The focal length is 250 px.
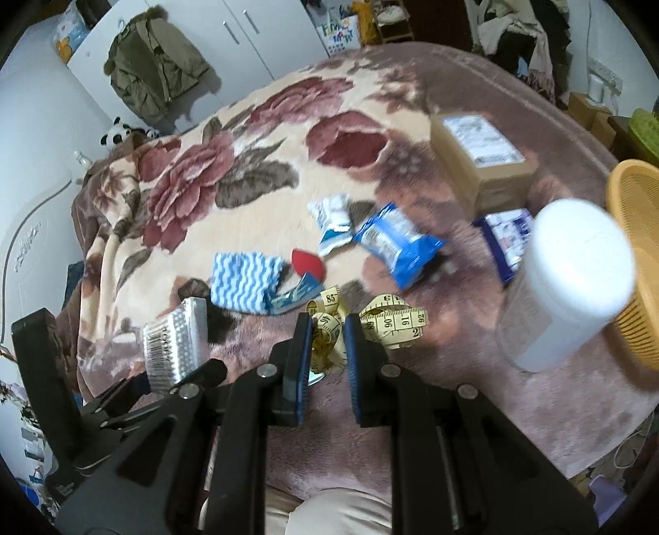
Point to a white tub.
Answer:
(564, 280)

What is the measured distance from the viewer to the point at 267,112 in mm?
755

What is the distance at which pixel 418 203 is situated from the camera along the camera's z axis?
332 millimetres

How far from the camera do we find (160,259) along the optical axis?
1.921ft

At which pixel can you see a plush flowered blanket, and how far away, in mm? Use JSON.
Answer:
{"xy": [246, 173], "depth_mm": 571}

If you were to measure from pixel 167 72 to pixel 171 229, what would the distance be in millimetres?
1191

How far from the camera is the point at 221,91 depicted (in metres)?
1.293

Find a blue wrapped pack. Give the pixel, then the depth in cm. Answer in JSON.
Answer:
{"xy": [395, 243], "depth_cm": 26.2}

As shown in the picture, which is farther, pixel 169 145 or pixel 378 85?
pixel 169 145

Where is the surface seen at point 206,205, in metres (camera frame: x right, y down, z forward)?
(-0.313, -0.151, 0.607)

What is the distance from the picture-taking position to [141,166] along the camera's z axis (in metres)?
0.915

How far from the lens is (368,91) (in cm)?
54.0

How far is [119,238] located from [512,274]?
3.441ft

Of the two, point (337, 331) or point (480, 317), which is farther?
point (480, 317)

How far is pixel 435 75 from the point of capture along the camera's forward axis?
477mm

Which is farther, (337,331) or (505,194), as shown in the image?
(505,194)

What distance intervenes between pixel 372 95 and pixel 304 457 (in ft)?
2.320

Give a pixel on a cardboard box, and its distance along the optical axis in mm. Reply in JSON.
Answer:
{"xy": [477, 164], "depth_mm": 244}

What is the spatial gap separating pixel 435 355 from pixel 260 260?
0.255 metres

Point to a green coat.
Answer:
(152, 69)

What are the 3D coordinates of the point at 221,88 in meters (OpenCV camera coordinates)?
(-0.682, -1.138, 1.273)

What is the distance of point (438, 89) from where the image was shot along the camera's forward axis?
44.8 centimetres

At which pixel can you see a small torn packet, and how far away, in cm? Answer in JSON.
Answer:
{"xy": [333, 222], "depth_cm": 33.8}
